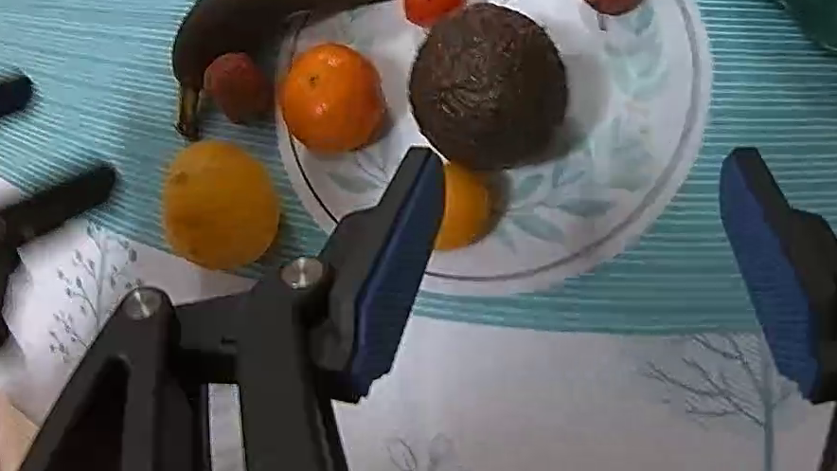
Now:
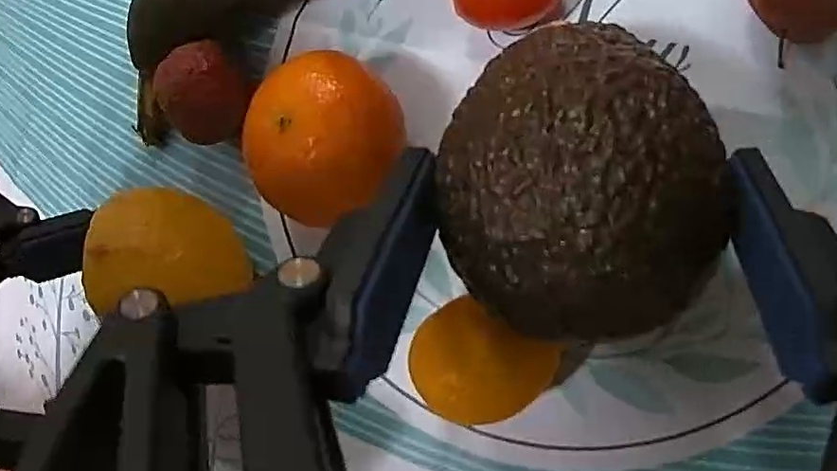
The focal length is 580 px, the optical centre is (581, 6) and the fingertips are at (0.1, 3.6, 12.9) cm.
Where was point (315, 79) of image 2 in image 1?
[326, 56]
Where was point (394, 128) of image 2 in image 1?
[376, 85]
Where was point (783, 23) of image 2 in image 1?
[601, 4]
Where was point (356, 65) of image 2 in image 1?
[349, 50]
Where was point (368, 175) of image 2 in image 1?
[365, 114]
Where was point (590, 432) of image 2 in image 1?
[517, 262]
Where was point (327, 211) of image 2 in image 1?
[337, 142]
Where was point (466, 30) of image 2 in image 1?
[412, 29]
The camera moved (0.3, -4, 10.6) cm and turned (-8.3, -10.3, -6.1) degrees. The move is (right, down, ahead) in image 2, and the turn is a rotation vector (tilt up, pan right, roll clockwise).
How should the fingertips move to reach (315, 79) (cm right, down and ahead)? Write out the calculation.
In image 1: (326, 56)
Lens distortion: significant, but it mostly cancels in the depth
With the camera's turn undone = (326, 56) rotated by (8.3, 10.3, 6.1) degrees = (443, -49)
Disparity in x = 443 - 315 = 128 px
Pixels from centre = 443 - 581 = -138 px
Depth = (focal length × move right - pixels from centre × move ahead) / disparity = (580 × 0.3 - (-138) × 10.6) / 128 = (174 - (-1462.8)) / 128 = 1636.8 / 128 = 12.8 cm
Right of the camera ≈ -6.3 cm
Down from the camera ≈ 1.7 cm
Offset = (right, down, depth) - fingertips = (-6.3, 1.7, 12.8) - (0.1, 3.6, 12.9) = (-6.4, -1.9, -0.1) cm
If I closed now, would that point be between the fingertips? no
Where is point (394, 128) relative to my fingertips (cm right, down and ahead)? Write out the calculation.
In image 1: (376, 85)
Lens distortion: small
With the camera's turn undone = (376, 85) rotated by (8.3, 10.3, 6.1) degrees = (486, -17)
Disparity in y = -17 - 128 = -145 px
Pixels from centre = -17 - 6 = -23 px
Depth = (focal length × move down - pixels from centre × move ahead) / disparity = (580 × (-4) - (-23) × 10.6) / (-145) = (-2320 - (-243.8)) / (-145) = -2076.2 / (-145) = 14.3 cm
Right of the camera ≈ -4.9 cm
Down from the camera ≈ 3.2 cm
Offset = (right, down, depth) - fingertips = (-4.9, 3.2, 14.3) - (0.1, 3.6, 12.9) = (-5.0, -0.4, 1.4) cm
If I closed now, would that point be between the fingertips? maybe
